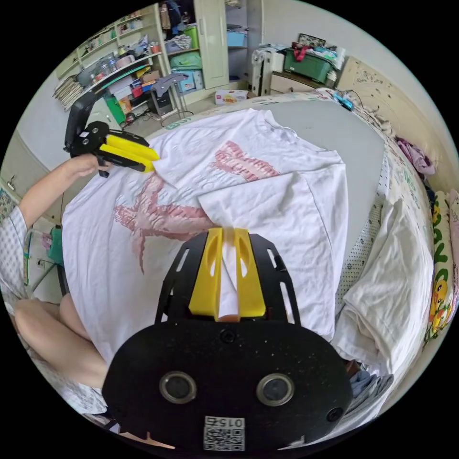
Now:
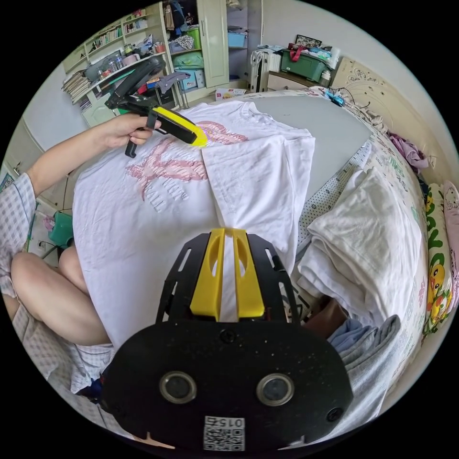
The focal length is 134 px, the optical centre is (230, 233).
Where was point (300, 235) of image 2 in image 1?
[334, 305]
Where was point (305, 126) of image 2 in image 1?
[332, 146]
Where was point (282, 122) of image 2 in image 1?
[306, 139]
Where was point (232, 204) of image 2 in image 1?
hidden
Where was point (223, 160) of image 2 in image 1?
[246, 208]
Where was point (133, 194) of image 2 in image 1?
[126, 256]
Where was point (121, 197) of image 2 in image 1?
[112, 258]
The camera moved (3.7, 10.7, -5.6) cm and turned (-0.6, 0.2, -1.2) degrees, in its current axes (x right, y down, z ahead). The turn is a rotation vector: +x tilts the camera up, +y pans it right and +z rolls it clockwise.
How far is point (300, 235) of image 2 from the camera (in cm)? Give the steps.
In image 1: (334, 305)
Lens distortion: too large to triangulate
Depth by eye ≈ 20.6 cm
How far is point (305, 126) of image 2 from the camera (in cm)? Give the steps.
In image 1: (332, 146)
Lens distortion: too large to triangulate
Depth by eye ≈ 31.2 cm
